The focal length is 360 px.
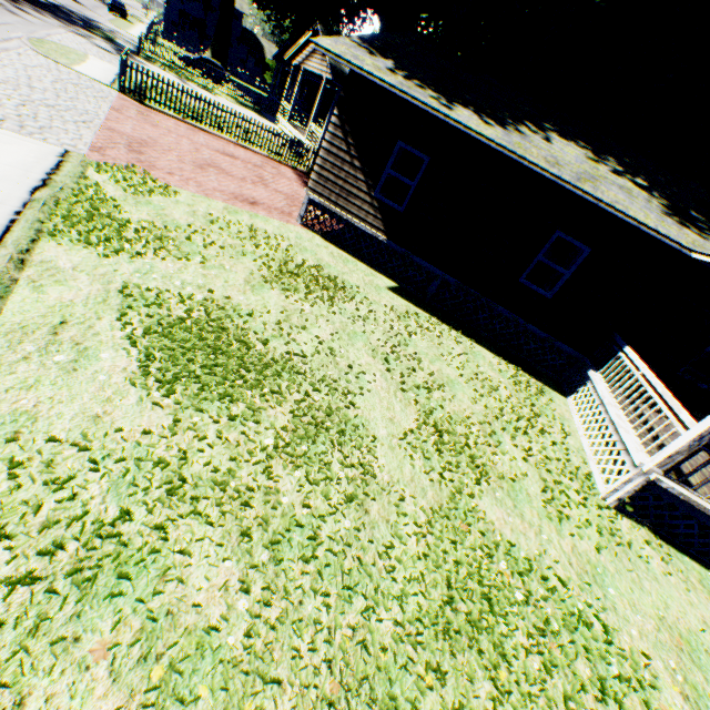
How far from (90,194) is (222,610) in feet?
26.4

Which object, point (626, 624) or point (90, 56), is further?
point (90, 56)

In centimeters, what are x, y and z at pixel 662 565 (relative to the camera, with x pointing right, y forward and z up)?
(530, 611, -362)

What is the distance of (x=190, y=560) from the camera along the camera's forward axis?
3.12 metres

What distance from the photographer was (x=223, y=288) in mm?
6793

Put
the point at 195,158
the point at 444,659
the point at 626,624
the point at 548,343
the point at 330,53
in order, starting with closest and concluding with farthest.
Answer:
the point at 444,659 → the point at 626,624 → the point at 330,53 → the point at 548,343 → the point at 195,158

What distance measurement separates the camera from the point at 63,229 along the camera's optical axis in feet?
19.8

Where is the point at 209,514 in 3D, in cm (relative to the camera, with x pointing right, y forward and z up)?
(-141, 344, -154)

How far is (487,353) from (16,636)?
10.2m

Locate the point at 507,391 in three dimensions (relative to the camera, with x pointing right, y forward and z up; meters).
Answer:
(3.82, 8.90, -0.90)

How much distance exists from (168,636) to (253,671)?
27.9 inches

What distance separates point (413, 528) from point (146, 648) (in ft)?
9.54

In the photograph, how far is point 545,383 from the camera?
10.5m

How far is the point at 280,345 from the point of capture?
6.19 m

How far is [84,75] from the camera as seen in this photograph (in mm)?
14562

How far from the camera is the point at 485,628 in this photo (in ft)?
12.5

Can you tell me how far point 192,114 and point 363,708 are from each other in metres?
21.1

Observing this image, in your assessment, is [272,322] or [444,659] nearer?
[444,659]

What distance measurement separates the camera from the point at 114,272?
5.73 meters

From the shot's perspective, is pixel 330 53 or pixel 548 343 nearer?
pixel 330 53

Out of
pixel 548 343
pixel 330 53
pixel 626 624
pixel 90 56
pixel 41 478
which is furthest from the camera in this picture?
pixel 90 56

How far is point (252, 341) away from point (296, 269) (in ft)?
11.9

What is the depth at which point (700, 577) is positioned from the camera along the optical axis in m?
6.32
